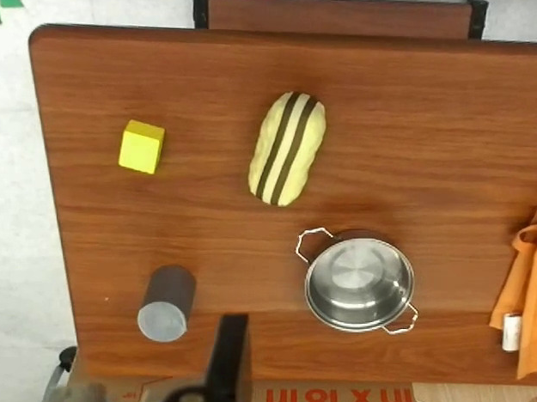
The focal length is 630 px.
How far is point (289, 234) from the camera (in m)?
0.58
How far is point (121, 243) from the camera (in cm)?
58.6
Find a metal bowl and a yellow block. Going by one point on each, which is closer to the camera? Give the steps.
Metal bowl: at (362, 271), depth ~ 59.4 cm
Yellow block: at (140, 150), depth ~ 50.9 cm
Comparison: 50.9 < 59.4
Closer: yellow block
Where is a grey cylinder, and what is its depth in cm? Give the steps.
Position in the image: (170, 292)
Opposite edges: (157, 341), (175, 265)
Size in the image = sqrt((175 - 157)**2 + (341 - 265)**2) = 78 px
Real size ~ 7.3 cm
Depth = focal length * real size / size in the image = 630 * 7.3 / 78 = 59.0 cm
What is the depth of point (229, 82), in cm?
51.0
